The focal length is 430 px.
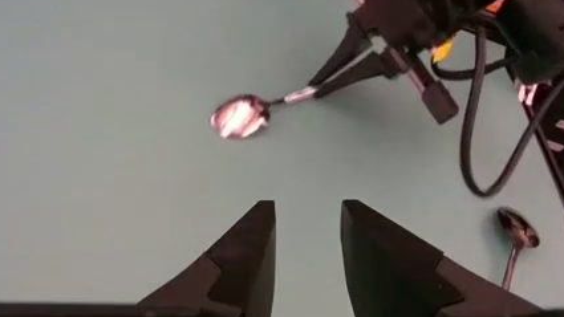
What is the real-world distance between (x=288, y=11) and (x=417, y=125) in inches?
8.06

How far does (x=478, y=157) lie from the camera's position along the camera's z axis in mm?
439

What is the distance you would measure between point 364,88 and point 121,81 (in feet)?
0.802

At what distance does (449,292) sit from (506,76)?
0.593 m

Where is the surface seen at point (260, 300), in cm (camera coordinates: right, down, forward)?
(-0.4, 2.4, 7.3)

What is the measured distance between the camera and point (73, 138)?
0.305 metres

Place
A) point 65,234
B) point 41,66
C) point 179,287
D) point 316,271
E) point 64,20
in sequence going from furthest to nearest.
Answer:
point 64,20 > point 41,66 > point 316,271 > point 65,234 > point 179,287

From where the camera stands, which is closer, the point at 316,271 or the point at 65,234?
the point at 65,234

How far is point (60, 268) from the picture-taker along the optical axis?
0.247 metres

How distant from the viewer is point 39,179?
277 mm

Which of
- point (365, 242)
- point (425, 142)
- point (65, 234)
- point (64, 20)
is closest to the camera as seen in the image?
point (365, 242)

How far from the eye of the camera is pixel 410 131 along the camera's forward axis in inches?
16.97

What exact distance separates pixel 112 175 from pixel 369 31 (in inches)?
9.10

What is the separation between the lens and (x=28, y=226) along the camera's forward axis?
0.256m

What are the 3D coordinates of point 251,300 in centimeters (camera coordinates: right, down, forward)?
(-0.4, 2.0, 6.3)

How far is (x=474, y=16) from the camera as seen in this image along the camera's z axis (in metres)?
0.328

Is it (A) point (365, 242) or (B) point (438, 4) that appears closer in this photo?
(A) point (365, 242)

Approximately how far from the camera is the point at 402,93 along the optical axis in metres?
0.471

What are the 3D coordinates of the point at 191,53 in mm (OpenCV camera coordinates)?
(-87, -100, 405)

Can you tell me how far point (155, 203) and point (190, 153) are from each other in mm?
53

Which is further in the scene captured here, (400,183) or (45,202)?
(400,183)

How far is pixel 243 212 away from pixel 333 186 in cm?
8.4

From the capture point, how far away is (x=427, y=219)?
0.362 metres
